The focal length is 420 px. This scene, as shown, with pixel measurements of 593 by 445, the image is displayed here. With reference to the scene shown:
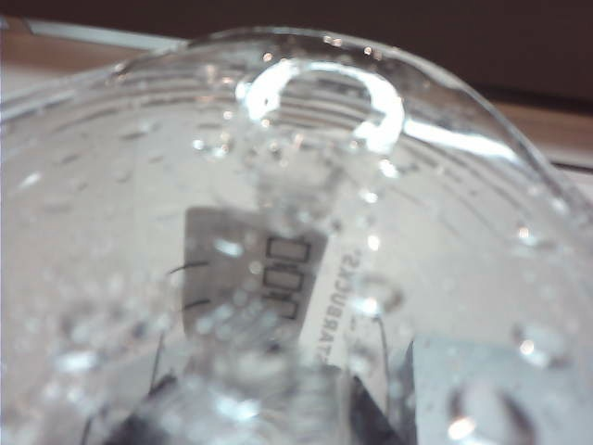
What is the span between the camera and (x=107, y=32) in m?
0.501

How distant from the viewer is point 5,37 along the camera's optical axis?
1.674 ft

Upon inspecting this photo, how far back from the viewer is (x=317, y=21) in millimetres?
451

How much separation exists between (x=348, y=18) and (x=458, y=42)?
0.117 m

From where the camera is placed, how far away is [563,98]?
47.0cm

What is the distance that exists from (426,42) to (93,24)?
38.2cm

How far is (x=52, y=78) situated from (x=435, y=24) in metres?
0.394

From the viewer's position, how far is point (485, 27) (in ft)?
1.408

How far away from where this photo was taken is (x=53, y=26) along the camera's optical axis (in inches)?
20.02

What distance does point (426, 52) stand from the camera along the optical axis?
45.6cm

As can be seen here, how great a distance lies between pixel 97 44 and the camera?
0.515m

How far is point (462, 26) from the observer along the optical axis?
43.2 centimetres

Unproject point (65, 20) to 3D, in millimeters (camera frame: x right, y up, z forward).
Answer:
(-282, 239, 497)

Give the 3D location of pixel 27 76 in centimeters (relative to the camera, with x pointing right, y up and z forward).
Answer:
(-28.1, 14.9, 42.7)

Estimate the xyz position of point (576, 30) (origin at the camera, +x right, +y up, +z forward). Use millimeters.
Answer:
(270, 192, 416)
